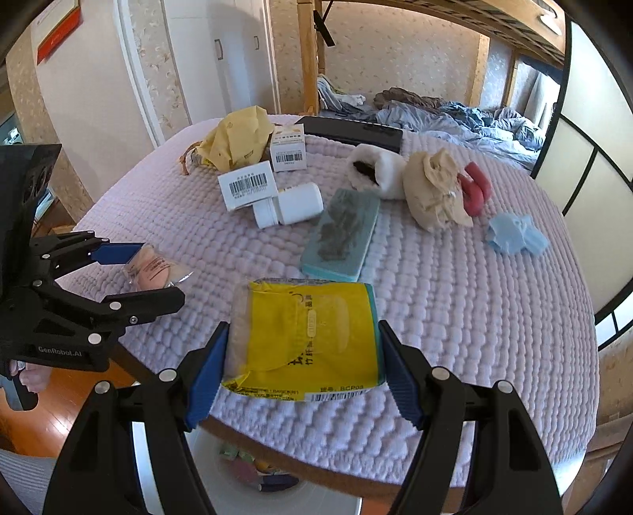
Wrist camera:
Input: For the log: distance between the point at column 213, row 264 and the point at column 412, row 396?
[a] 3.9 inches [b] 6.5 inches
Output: b
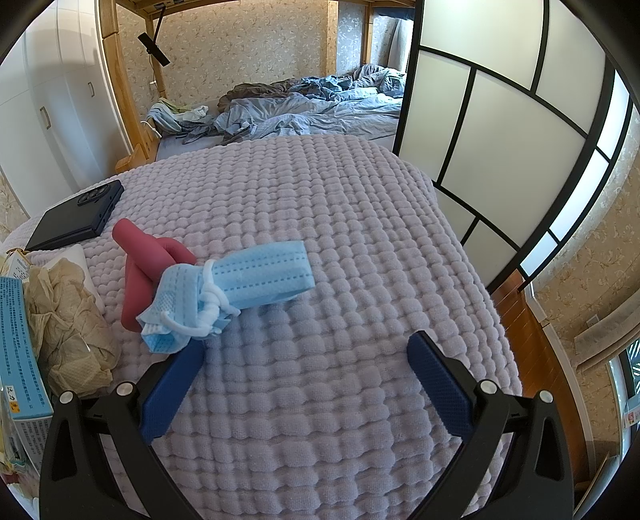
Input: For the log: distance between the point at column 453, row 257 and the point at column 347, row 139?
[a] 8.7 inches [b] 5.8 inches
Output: b
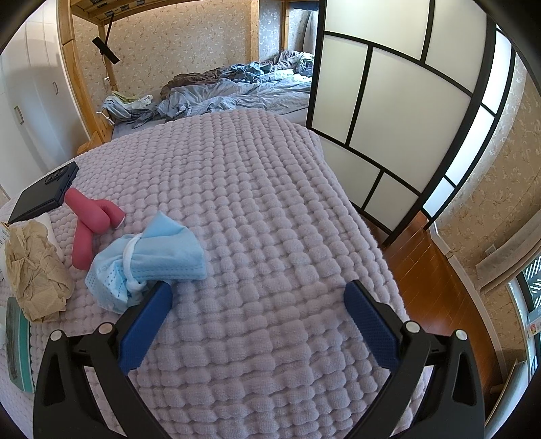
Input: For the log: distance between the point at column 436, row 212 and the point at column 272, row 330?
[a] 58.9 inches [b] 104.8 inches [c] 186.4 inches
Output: a
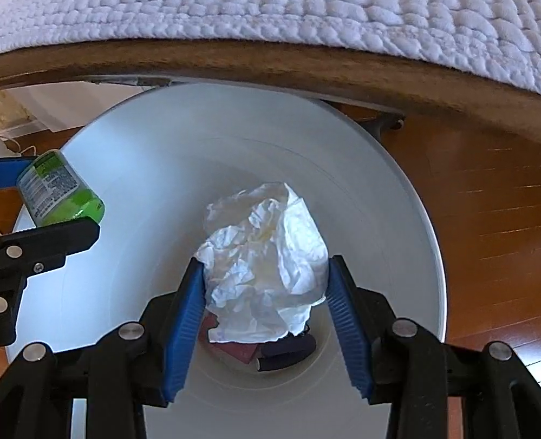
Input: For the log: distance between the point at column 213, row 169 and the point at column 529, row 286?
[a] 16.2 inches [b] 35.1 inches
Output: b
